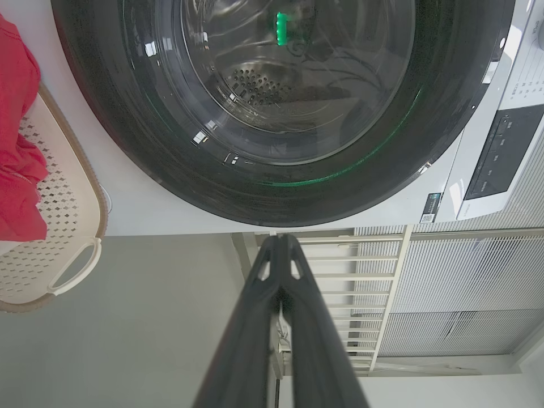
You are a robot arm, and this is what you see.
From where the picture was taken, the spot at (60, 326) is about 51 cm away.
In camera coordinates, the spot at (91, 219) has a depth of 44 cm.
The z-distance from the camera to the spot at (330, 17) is 31 cm.
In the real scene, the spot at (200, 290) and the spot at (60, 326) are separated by 69 cm, point to point.
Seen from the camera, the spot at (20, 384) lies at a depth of 43 cm.
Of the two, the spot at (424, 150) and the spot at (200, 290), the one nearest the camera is the spot at (424, 150).
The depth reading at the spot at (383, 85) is 33 cm.
